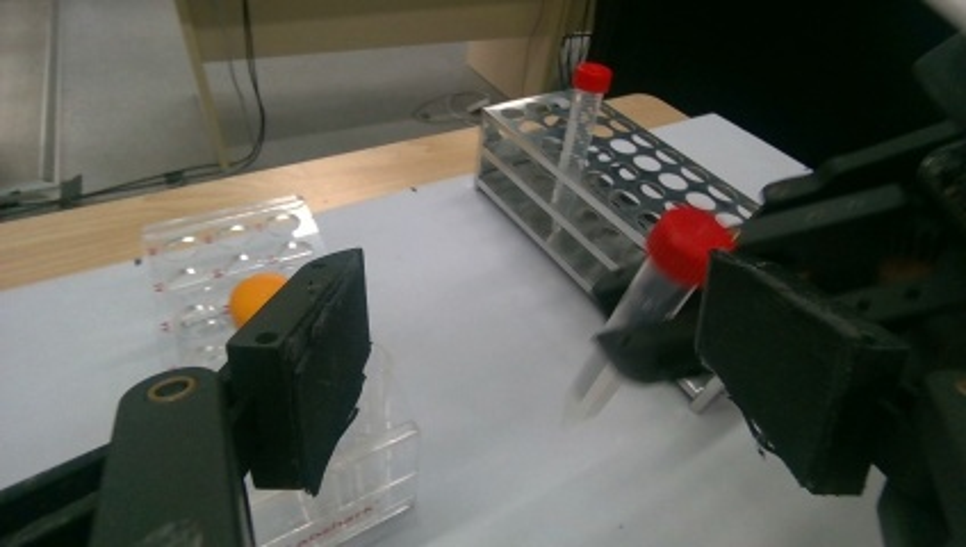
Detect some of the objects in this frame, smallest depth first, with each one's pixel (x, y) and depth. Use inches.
- orange ball: [254, 290]; 6.1 in
- metal test tube rack: [595, 224]; 12.6 in

